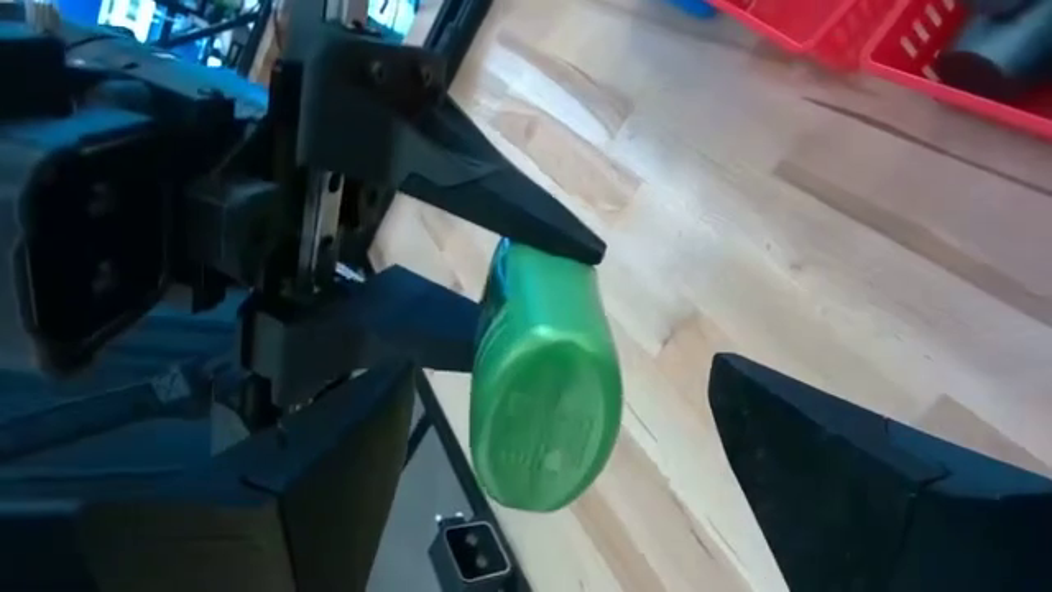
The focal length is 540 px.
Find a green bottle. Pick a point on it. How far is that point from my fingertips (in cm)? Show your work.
Where the fingertips would meet: pixel (575, 387), depth ≈ 10.9 cm
Green bottle: pixel (546, 379), depth ≈ 10.4 cm
Forward = object depth - fingertip depth = 10.4 - 10.9 = -0.5 cm
Right of the fingertips ≈ -0.6 cm
Down from the fingertips ≈ -0.2 cm
Distance = √(forward² + right² + down²) = √((-0.5)² + (-0.6)² + (-0.2)²) = 0.8 cm
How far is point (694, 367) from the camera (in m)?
0.322
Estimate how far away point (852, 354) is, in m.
0.261
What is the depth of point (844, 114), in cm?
28.5
